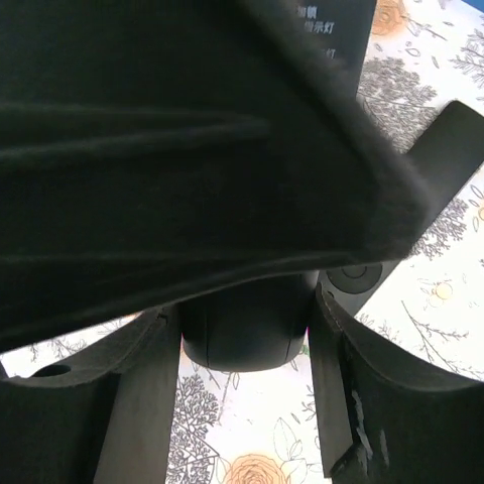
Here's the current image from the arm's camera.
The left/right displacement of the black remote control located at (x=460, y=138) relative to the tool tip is twelve centimetres to the right.
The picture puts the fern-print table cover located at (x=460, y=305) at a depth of twenty-three centimetres.
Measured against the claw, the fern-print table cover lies right.
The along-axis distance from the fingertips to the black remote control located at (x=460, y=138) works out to twelve centimetres.
